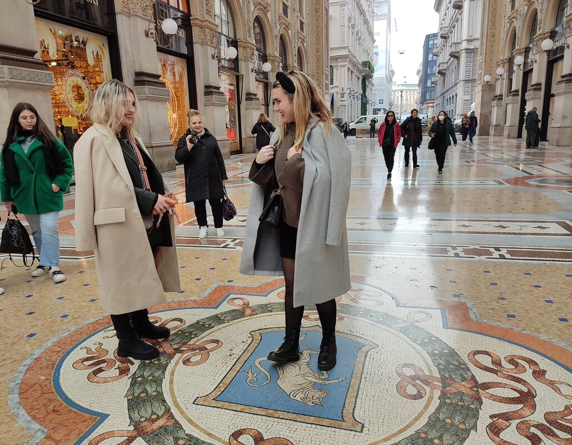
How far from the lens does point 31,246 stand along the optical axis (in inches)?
155

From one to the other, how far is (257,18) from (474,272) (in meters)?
19.1

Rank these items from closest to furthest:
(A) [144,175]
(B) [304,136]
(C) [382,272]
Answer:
(B) [304,136]
(A) [144,175]
(C) [382,272]

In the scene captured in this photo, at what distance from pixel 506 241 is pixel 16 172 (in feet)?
16.8

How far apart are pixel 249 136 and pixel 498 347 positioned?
16759mm

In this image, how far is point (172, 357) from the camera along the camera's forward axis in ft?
8.46

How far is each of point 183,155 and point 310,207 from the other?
10.7ft

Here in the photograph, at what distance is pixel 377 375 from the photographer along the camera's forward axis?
7.59 feet

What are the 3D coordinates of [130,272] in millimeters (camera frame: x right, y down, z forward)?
(-874, 282, 2367)

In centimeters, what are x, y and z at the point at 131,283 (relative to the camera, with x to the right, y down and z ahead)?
(-87, 34, 237)

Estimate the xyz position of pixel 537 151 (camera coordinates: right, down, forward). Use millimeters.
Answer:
(9274, -2626, 15500)

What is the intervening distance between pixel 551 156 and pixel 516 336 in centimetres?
1307

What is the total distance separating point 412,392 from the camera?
2158 millimetres

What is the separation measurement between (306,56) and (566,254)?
85.3 ft

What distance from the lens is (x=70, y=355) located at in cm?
263

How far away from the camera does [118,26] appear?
10.3 m

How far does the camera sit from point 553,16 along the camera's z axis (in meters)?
18.4

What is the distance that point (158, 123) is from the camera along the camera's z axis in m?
11.1

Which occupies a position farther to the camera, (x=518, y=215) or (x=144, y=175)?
(x=518, y=215)

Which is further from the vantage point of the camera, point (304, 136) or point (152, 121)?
point (152, 121)

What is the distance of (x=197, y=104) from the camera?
1419 cm

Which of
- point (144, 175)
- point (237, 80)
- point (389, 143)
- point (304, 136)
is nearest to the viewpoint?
point (304, 136)
